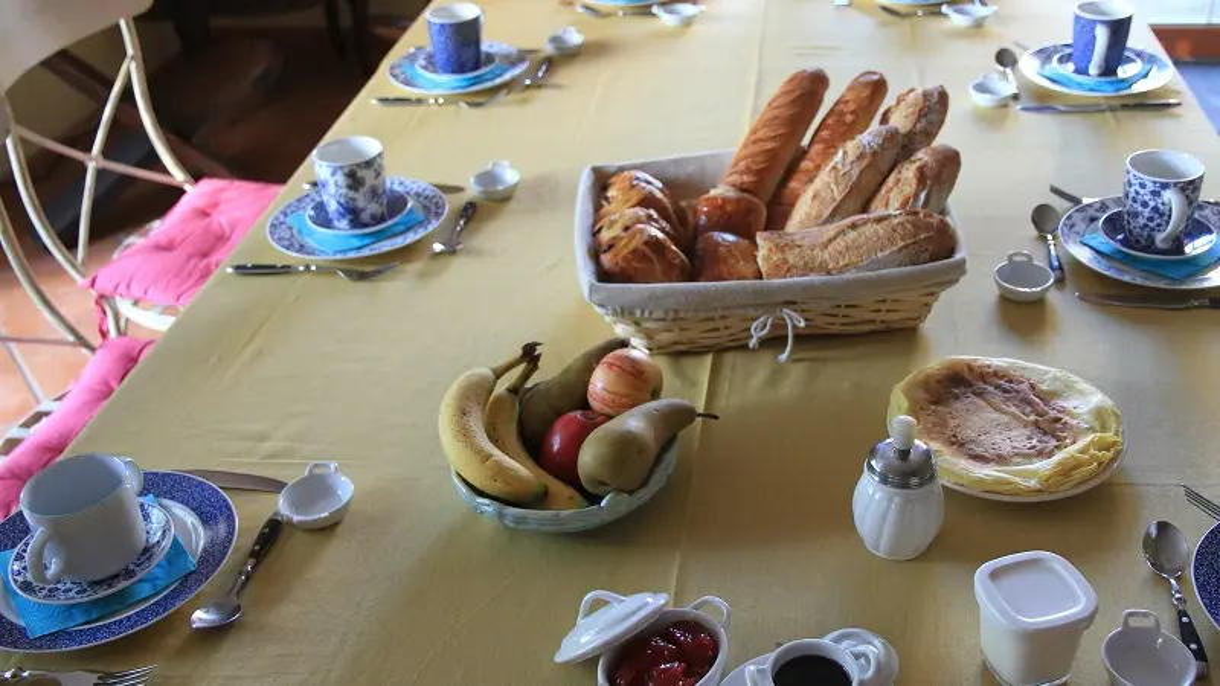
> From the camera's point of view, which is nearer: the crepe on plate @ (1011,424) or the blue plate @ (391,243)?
The crepe on plate
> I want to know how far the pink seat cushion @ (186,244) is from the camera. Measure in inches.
~105.5 inches
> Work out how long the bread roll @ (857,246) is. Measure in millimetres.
~210 millimetres
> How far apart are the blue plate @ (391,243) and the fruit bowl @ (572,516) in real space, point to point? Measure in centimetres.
~63.7 centimetres
